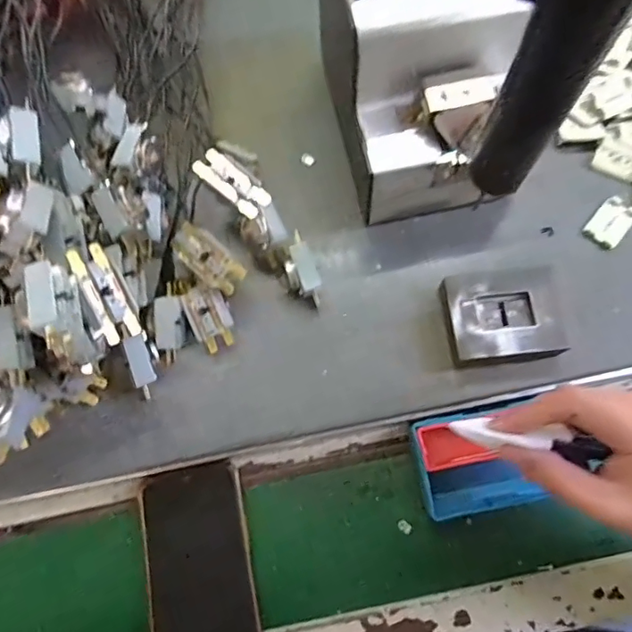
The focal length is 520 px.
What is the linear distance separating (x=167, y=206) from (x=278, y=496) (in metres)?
0.241

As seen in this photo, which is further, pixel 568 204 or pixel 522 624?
pixel 568 204

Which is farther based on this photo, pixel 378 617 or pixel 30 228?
pixel 378 617

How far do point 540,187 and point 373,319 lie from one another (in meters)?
0.176

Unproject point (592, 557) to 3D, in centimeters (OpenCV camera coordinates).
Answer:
(20.2, 17.6, 38.2)

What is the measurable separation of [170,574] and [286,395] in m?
0.153

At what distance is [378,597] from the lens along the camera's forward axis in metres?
0.383

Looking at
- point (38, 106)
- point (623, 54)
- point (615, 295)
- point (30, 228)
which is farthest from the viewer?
point (623, 54)

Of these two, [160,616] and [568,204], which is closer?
[160,616]

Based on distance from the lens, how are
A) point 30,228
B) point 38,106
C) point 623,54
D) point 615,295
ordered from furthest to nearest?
1. point 623,54
2. point 615,295
3. point 38,106
4. point 30,228

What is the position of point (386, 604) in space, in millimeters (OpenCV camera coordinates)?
(51, 210, 380)

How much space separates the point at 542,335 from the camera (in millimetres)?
374

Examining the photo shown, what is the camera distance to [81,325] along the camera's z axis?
1.051 ft

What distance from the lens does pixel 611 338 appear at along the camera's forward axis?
40.2cm

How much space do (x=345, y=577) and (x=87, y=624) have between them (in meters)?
0.193

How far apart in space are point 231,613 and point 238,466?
10.0cm

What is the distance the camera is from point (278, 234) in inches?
15.87

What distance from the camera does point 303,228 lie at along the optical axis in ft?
1.511

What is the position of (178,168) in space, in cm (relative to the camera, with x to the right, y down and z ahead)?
(-10.7, -11.5, 40.7)

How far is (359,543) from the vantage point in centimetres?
39.7

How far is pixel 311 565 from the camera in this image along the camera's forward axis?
39.4cm

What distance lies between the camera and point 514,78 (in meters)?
0.247

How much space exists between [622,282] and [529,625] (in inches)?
10.44
